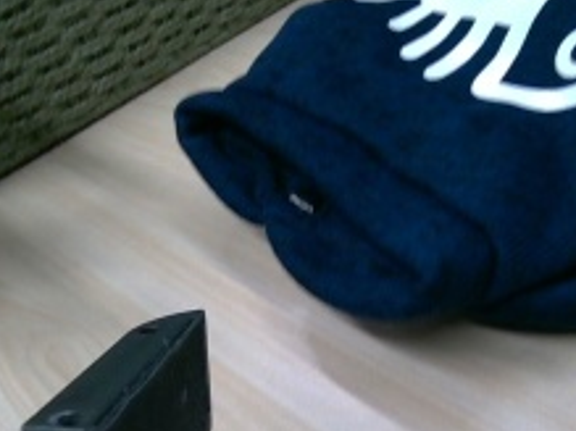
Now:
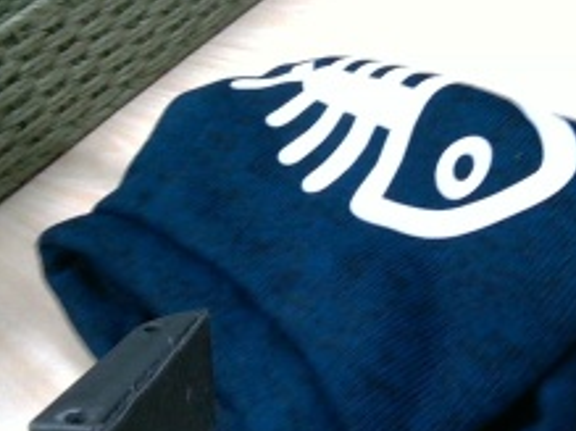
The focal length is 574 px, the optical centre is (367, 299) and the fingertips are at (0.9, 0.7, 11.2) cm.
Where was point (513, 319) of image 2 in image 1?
out of view
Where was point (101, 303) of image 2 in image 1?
[230, 162]
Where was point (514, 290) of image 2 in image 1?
out of view
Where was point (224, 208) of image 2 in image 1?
[352, 88]
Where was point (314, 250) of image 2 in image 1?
[441, 115]
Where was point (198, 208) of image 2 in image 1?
[327, 86]
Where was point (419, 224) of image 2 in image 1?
[538, 99]
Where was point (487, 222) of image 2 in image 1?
out of view
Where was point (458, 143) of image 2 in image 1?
out of view
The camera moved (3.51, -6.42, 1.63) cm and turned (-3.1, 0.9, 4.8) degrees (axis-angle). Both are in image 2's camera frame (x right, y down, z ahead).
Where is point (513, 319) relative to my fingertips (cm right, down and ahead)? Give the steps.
In image 1: out of view, so can't triangulate
Depth by eye ≈ 15.2 cm
Right of the camera = (x − centre x) × depth ÷ focal length = (513 − 367) × 15.2 ÷ 574 = 3.9 cm
Down from the camera = (y − centre y) × depth ÷ focal length = (319 − 299) × 15.2 ÷ 574 = 0.5 cm
Offset = (right, down, depth) − fingertips = (3.9, 0.5, 15.2) − (0.9, 0.7, 11.2) = (3.0, -0.2, 4.0) cm
If I closed now, would that point be between the fingertips? no
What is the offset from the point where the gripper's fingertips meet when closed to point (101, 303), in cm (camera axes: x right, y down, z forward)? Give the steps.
In image 1: (230, 162)
Lens distortion: small
Without the rotation = (230, 162) rotated by (3.1, -0.9, -4.8) degrees = (206, 141)
Disparity in y = 141 − 303 = -162 px
Pixels from centre = 141 − 299 = -158 px
Depth = (focal length × move down − pixels from centre × move ahead) ÷ disparity = (574 × (-6.42) − (-158) × 1.63) ÷ (-162) = (-3685.08 − (-257.54)) ÷ (-162) = -3427.54 ÷ (-162) = 21.2 cm
Right of the camera = (x − centre x) × depth ÷ focal length = (101 − 367) × 21.2 ÷ 574 = -9.8 cm
Down from the camera = (y − centre y) × depth ÷ focal length = (303 − 299) × 21.2 ÷ 574 = 0.1 cm
Offset = (right, down, depth) − fingertips = (-9.8, 0.1, 21.2) − (0.9, 0.7, 11.2) = (-10.7, -0.6, 10.0) cm
If I closed now, would that point be between the fingertips? no
